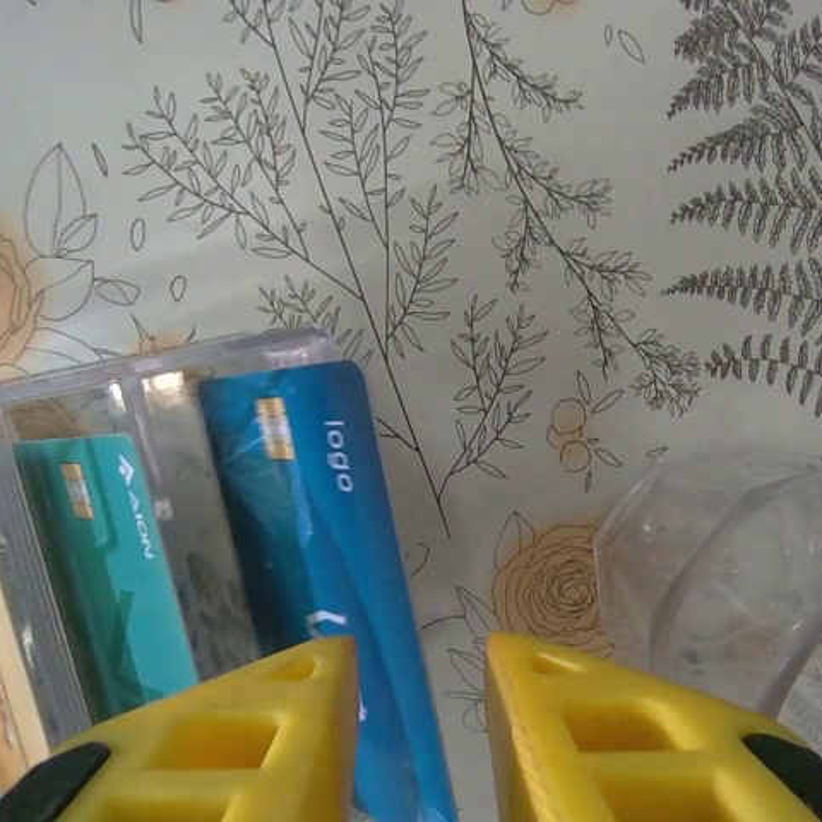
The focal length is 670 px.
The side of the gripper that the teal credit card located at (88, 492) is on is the left.
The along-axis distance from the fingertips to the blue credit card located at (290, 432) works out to one inch.
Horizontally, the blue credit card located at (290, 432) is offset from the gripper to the left.
